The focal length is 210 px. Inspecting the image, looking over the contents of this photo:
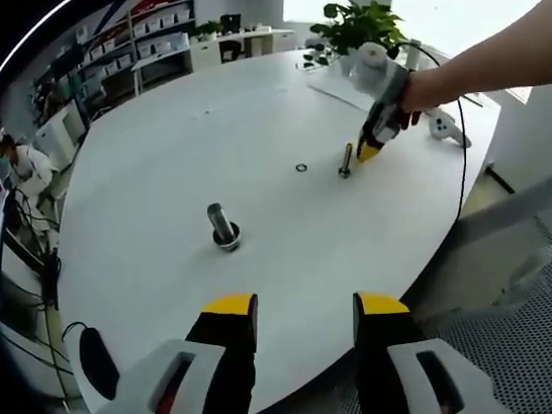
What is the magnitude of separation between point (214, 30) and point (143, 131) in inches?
123.02

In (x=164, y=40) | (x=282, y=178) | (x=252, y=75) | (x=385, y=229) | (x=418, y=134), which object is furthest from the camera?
(x=164, y=40)

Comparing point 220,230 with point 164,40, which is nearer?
point 220,230

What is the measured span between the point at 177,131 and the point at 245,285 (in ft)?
1.433

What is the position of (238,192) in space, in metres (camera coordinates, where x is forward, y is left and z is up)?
(0.335, 0.060, 0.022)

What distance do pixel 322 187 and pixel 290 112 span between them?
10.45 inches

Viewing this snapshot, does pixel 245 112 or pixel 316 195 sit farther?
pixel 245 112

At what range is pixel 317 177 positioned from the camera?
1.129 ft

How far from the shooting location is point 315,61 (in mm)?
680

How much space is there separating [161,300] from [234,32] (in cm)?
407.4

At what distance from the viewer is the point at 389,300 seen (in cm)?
9.1

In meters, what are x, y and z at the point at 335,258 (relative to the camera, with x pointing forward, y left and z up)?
(0.255, -0.073, -0.065)

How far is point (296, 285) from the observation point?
0.237 metres

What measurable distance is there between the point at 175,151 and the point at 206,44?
2793 mm

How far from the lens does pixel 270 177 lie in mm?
352

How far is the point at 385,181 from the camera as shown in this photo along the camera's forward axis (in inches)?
13.01

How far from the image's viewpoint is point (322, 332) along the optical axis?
20.0cm

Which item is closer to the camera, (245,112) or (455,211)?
(455,211)

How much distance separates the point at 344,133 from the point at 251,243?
1.028 ft

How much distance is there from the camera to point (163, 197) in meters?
0.342

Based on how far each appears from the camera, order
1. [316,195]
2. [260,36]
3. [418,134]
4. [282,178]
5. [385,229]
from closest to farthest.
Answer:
1. [385,229]
2. [316,195]
3. [282,178]
4. [418,134]
5. [260,36]

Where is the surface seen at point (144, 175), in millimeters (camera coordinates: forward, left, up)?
(387, 281, 62)

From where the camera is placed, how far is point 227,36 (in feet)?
8.125
